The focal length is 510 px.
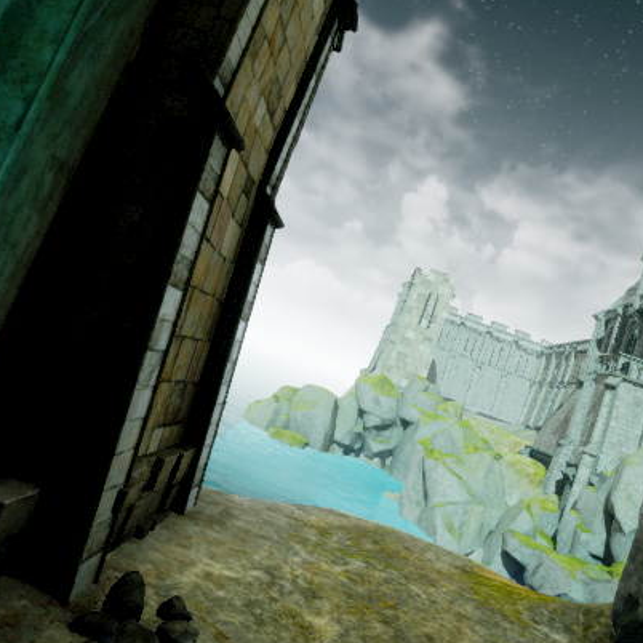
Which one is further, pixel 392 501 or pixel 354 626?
pixel 392 501

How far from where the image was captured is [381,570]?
34.0ft

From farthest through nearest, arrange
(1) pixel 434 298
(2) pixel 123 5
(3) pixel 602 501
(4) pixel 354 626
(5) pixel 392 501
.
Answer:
(1) pixel 434 298, (5) pixel 392 501, (3) pixel 602 501, (4) pixel 354 626, (2) pixel 123 5

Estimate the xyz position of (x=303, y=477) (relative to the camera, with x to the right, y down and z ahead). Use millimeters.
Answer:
(-1319, 13080, 44140)

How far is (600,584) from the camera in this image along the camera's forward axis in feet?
73.4

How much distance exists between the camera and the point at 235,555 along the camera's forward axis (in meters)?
8.64

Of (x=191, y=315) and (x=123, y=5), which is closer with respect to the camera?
(x=123, y=5)

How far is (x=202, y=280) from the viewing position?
8398 millimetres

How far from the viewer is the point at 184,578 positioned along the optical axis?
7.42 metres

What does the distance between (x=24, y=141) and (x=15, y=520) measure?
230 inches

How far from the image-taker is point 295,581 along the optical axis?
858 cm

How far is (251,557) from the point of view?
28.9 ft

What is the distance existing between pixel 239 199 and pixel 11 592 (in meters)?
6.22

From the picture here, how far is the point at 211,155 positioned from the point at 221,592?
586cm

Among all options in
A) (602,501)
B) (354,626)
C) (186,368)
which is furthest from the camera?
(602,501)

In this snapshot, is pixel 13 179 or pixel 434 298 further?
pixel 434 298

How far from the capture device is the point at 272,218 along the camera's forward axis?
32.7 ft

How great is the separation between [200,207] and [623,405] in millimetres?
32793

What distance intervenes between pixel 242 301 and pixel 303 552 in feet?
15.8

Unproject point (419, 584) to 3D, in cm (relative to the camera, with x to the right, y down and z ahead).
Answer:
(201, 522, 1027)

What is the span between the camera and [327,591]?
8.58 metres

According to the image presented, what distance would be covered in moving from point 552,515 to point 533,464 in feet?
22.1

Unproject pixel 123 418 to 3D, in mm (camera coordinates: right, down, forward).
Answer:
(-2154, 1057, 5949)
